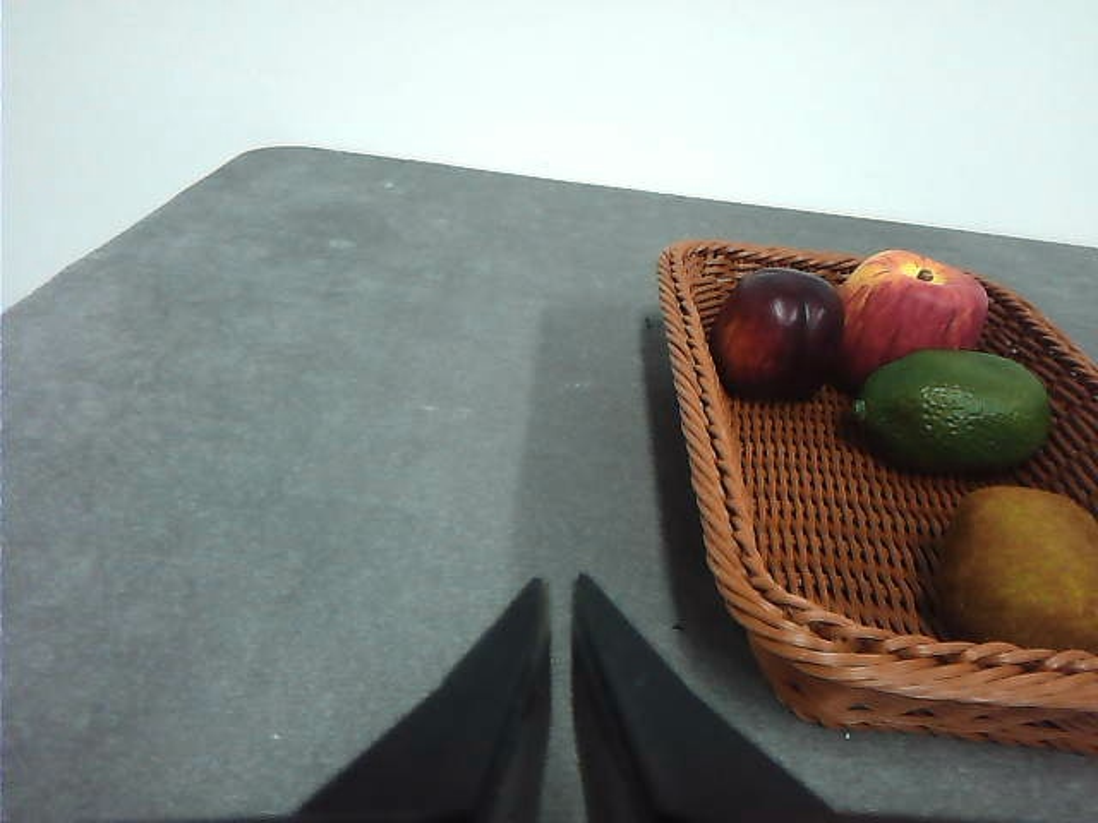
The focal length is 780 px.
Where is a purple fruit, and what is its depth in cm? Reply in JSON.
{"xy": [778, 330], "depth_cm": 36.6}
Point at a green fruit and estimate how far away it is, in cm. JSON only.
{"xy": [954, 408], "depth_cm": 32.7}
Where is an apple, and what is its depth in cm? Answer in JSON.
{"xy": [911, 306], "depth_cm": 36.6}
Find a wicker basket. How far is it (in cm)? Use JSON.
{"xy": [757, 564], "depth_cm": 21.4}
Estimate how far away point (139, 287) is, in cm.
44.2
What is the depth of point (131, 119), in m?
0.679
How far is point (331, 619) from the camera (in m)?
0.260
